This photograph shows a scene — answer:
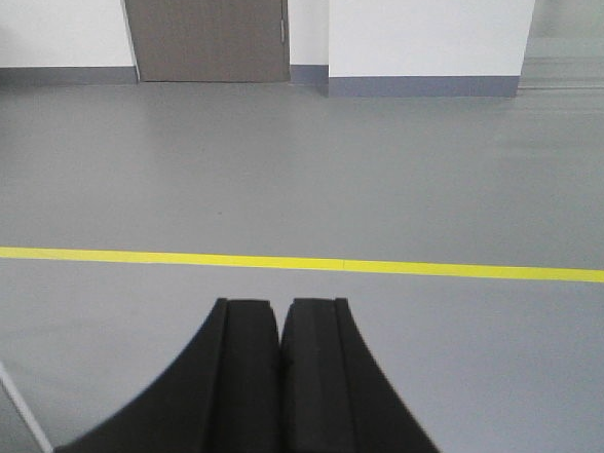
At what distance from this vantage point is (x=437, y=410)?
1.122 m

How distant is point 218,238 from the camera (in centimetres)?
168.9

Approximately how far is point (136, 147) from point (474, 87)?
1.706m

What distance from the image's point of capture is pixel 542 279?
4.761 ft

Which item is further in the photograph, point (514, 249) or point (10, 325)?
point (514, 249)

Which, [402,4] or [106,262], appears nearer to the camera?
[106,262]

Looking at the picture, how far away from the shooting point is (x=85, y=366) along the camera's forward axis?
1.266 meters

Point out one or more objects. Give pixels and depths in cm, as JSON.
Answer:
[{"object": "brown door", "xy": [209, 29], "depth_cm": 285.3}]

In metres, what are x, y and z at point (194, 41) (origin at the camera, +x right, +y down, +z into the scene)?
(-0.627, -1.080, 2.907)

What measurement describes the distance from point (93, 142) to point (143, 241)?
3.134 feet

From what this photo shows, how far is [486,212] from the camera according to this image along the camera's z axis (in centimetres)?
175.1

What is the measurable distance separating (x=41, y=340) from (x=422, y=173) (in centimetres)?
142.3

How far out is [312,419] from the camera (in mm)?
95

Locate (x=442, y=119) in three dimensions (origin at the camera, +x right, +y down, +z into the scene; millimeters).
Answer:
(660, -505, 2406)

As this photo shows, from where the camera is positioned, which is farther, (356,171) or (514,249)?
(356,171)

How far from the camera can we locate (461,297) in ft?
4.606

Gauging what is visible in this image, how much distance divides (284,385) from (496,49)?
8.935 feet

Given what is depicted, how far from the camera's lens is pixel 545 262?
1518 mm
